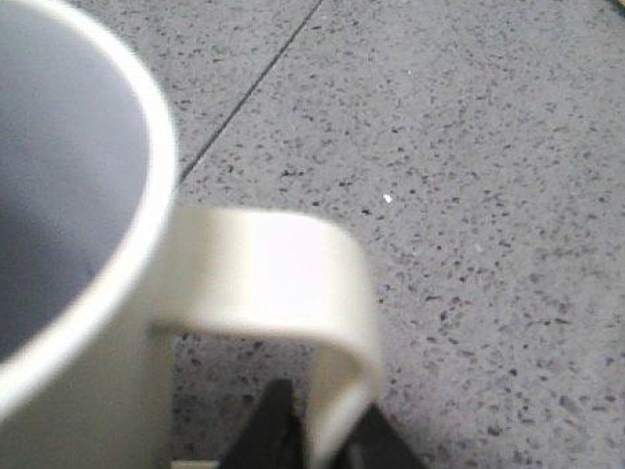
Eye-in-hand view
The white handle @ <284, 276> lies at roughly 3.2 in from the camera.
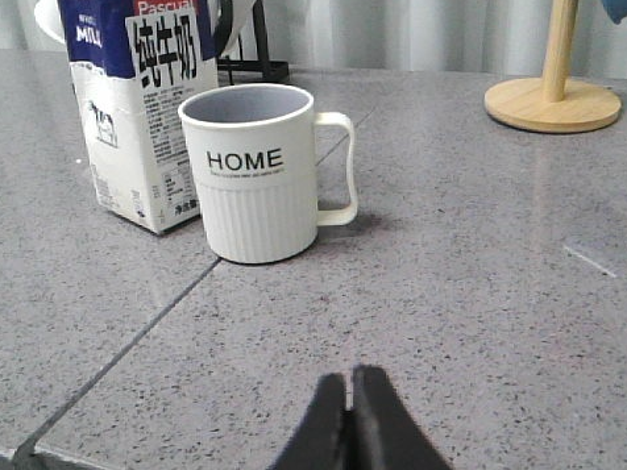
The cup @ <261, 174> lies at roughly 15.2 in from the camera.
